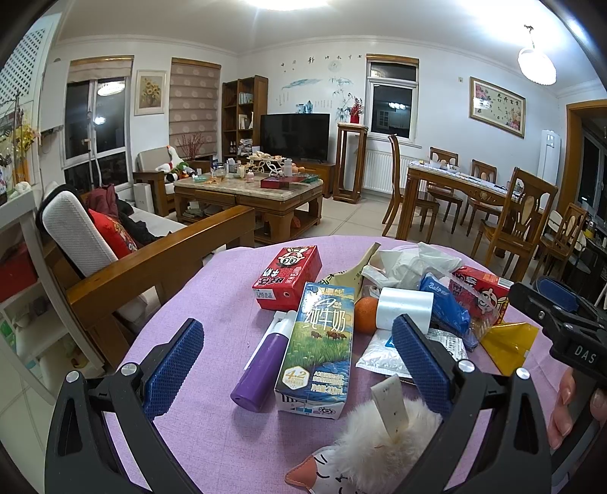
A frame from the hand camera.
measured depth of the blue-green milk carton at (316,344): 0.19 metres
larger camera distance the spot at (225,400) or the wooden sofa at (159,262): The wooden sofa at (159,262)
the purple bottle at (262,371) depth (from camera): 0.19 metres
far object the coffee table at (250,189) vs the spot at (216,134): The spot at (216,134)
range to the spot at (166,151): 3.04 metres
depth to the purple cloth at (213,436): 0.14 metres
the spot at (401,65) depth (from camera): 2.69 metres
the spot at (348,305) distance to camera: 0.23 metres
